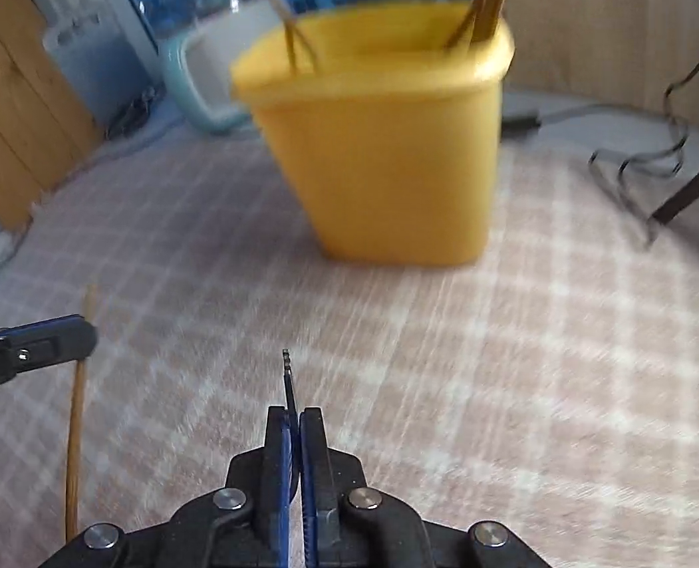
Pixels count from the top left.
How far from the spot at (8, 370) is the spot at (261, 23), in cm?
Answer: 42.7 cm
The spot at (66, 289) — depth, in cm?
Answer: 34.4 cm
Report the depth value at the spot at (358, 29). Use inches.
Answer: 9.2 in
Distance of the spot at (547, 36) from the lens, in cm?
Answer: 34.0 cm
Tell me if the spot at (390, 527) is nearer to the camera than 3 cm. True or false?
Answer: false
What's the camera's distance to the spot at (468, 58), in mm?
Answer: 149 mm
